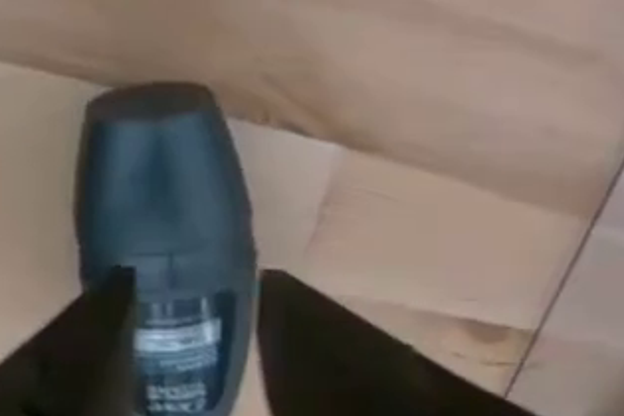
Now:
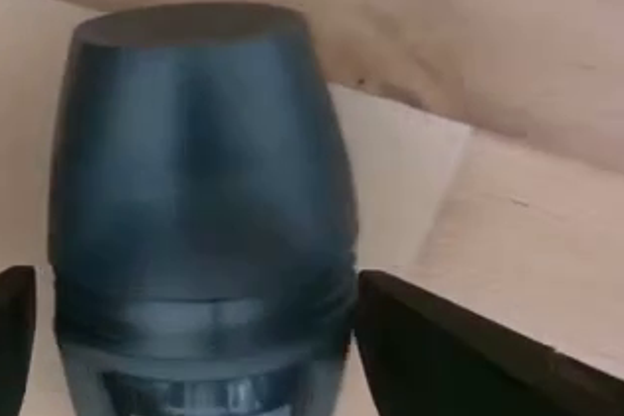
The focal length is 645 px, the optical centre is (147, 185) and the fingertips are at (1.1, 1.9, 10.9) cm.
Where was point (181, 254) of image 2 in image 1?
[150, 229]
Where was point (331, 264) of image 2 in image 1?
[237, 232]
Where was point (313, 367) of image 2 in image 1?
[234, 294]
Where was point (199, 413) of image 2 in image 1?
[165, 322]
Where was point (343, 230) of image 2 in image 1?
[246, 216]
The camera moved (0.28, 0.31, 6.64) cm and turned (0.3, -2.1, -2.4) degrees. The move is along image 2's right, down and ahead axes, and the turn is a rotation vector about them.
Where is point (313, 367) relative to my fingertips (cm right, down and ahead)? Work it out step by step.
Match in image 1: (234, 294)
Lens distortion: small
Without the rotation = (234, 294) rotated by (-0.3, 2.1, 2.4) degrees = (254, 302)
Parallax in y = 302 − 367 = -65 px
Pixels from centre = 302 − 185 = 117 px
Depth = (focal length × move down − pixels from centre × move ahead) / parallax = (645 × 0.31 − 117 × 6.64) / (-65) = (199.95 − 776.88) / (-65) = -576.93 / (-65) = 8.9 cm
Right of the camera = (x − centre x) × depth / focal length = (313 − 147) × 8.9 / 645 = 2.3 cm
Down from the camera = (y − centre y) × depth / focal length = (367 − 185) × 8.9 / 645 = 2.5 cm
From the fingertips = (right, down, depth) − fingertips = (2.3, 2.5, 8.9) − (1.1, 1.9, 10.9) = (1.2, 0.6, -2.0) cm
Is that point where the fingertips would close? yes
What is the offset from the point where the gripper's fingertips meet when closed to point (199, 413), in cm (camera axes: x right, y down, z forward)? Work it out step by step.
Match in image 1: (165, 322)
Lens distortion: small
Without the rotation = (165, 322) rotated by (-0.3, 2.1, 2.4) degrees = (183, 327)
Parallax in y = 327 − 413 = -86 px
Pixels from centre = 327 − 185 = 142 px
Depth = (focal length × move down − pixels from centre × move ahead) / parallax = (645 × 0.31 − 142 × 6.64) / (-86) = (199.95 − 942.88) / (-86) = -742.93 / (-86) = 8.6 cm
Right of the camera = (x − centre x) × depth / focal length = (199 − 147) × 8.6 / 645 = 0.7 cm
Down from the camera = (y − centre y) × depth / focal length = (413 − 185) × 8.6 / 645 = 3.0 cm
From the fingertips = (right, down, depth) − fingertips = (0.7, 3.0, 8.6) − (1.1, 1.9, 10.9) = (-0.4, 1.1, -2.3) cm
Is that point where the fingertips would close? maybe
